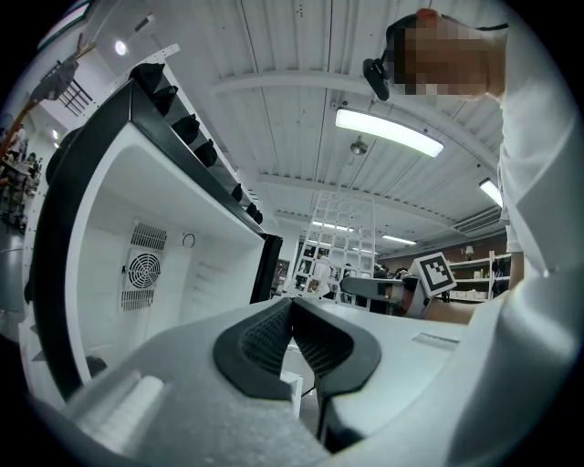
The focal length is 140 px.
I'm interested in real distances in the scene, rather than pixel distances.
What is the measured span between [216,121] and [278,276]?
4.422 metres

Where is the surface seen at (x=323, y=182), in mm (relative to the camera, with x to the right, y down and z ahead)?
(680, -977, 2693)

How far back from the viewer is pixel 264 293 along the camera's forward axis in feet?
1.238

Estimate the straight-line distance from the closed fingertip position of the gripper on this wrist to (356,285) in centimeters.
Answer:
14.7

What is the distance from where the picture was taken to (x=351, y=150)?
133.9 centimetres

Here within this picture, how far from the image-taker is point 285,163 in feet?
7.941

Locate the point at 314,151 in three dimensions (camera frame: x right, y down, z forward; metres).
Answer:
(0.379, -1.244, 1.982)

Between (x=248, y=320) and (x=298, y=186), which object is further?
(x=298, y=186)

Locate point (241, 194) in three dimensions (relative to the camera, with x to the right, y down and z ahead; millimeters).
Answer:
(-494, -360, 1319)

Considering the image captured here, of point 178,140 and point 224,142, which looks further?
point 224,142

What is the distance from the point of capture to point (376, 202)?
8.315 ft

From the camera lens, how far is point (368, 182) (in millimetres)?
2292

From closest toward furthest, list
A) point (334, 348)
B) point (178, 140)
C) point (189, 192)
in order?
point (334, 348), point (178, 140), point (189, 192)

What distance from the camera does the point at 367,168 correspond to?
1975 millimetres

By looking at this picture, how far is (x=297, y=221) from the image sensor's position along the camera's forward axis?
448.9 cm

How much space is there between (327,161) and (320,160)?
0.111 m

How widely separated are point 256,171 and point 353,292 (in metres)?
3.044

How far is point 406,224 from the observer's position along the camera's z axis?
3.088 meters

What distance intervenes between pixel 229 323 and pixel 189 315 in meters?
0.440

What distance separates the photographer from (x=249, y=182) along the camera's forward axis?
9.505ft

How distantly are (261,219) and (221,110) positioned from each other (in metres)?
1.618

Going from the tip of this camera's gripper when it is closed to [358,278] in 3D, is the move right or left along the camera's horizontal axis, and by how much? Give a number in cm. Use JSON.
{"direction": "right", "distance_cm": 10.7}

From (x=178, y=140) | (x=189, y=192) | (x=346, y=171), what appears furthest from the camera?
(x=346, y=171)

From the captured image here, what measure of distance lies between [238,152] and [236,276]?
94.88 inches

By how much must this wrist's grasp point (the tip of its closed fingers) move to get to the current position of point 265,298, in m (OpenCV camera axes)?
(-0.083, 0.150, 0.268)

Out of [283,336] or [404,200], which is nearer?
[283,336]

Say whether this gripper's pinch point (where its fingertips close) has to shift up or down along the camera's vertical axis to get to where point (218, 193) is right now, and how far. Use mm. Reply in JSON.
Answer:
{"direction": "up", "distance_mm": 99}
